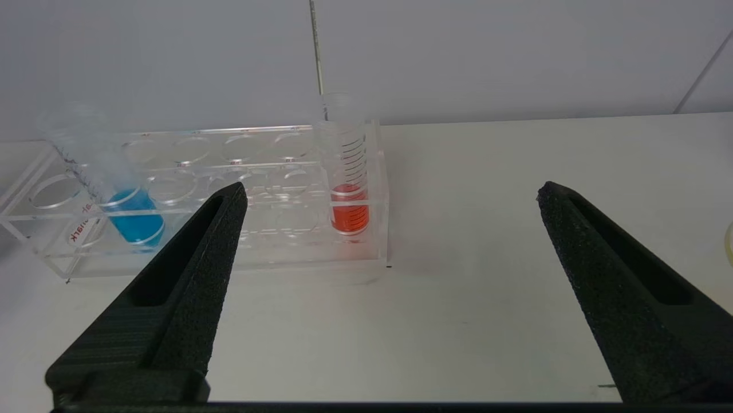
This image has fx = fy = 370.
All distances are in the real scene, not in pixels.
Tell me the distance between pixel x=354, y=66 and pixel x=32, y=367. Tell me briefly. That's roughly 13.6 inches.
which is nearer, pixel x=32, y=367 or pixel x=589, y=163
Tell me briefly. Pixel x=32, y=367 sits closer.
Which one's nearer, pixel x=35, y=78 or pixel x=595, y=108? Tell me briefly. Looks like pixel x=35, y=78.
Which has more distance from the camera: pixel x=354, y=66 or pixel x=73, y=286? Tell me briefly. The farther one is pixel x=354, y=66.
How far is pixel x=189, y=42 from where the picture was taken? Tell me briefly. Looks like 13.0 inches.
